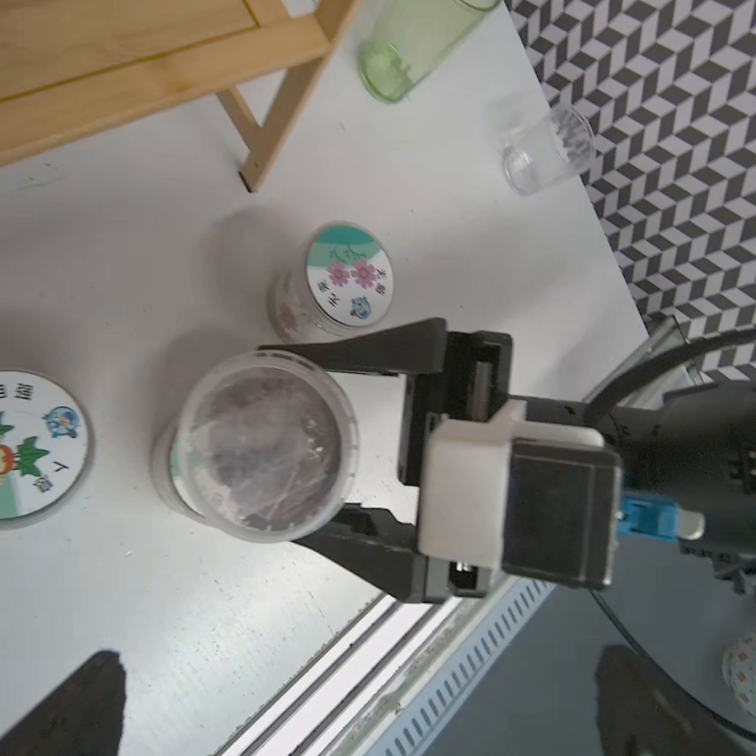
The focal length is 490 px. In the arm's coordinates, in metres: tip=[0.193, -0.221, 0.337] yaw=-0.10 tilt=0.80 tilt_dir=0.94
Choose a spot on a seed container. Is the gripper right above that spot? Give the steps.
Seed container: at (269, 448)
Spot straight below the gripper: (143, 529)
Offset right in the picture ≈ 0.016 m
Offset up in the picture ≈ 0.044 m
Picture right, in the arm's axes = (cos(yaw), sin(yaw)) = (cos(-0.10), sin(-0.10)) = (0.995, -0.100)
Picture up, in the arm's axes = (-sin(yaw), cos(yaw)) = (0.100, 0.995)
Move = offset right × picture right + offset up × picture up = 0.016 × (0.995, -0.100) + 0.044 × (0.100, 0.995) = (0.020, 0.042) m
New position = tip + move = (0.193, -0.221) + (0.020, 0.042) = (0.213, -0.179) m
Length of the move = √(0.020² + 0.042²) = 0.047 m
Lined up (within 0.02 m)? 0.047 ≥ 0.02, so no
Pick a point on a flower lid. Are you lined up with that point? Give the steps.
Flower lid: at (348, 281)
Spot straight below the gripper: (143, 529)
Offset right in the picture ≈ 0.130 m
Offset up in the picture ≈ 0.177 m
Picture right, in the arm's axes = (cos(yaw), sin(yaw)) = (cos(-0.10), sin(-0.10)) = (0.995, -0.100)
Picture up, in the arm's axes = (-sin(yaw), cos(yaw)) = (0.100, 0.995)
Move = offset right × picture right + offset up × picture up = 0.130 × (0.995, -0.100) + 0.177 × (0.100, 0.995) = (0.147, 0.163) m
New position = tip + move = (0.193, -0.221) + (0.147, 0.163) = (0.340, -0.058) m
Length of the move = √(0.147² + 0.163²) = 0.219 m
Lined up (within 0.02 m)? 0.219 ≥ 0.02, so no
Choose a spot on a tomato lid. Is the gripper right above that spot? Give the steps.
Tomato lid: at (4, 451)
Spot straight below the gripper: (143, 529)
Offset right in the picture ≈ -0.083 m
Offset up in the picture ≈ 0.048 m
Picture right, in the arm's axes = (cos(yaw), sin(yaw)) = (cos(-0.10), sin(-0.10)) = (0.995, -0.100)
Picture up, in the arm's axes = (-sin(yaw), cos(yaw)) = (0.100, 0.995)
Move = offset right × picture right + offset up × picture up = -0.083 × (0.995, -0.100) + 0.048 × (0.100, 0.995) = (-0.078, 0.056) m
New position = tip + move = (0.193, -0.221) + (-0.078, 0.056) = (0.115, -0.165) m
Length of the move = √((-0.078)² + 0.056²) = 0.096 m
Lined up (within 0.02 m)? 0.096 ≥ 0.02, so no
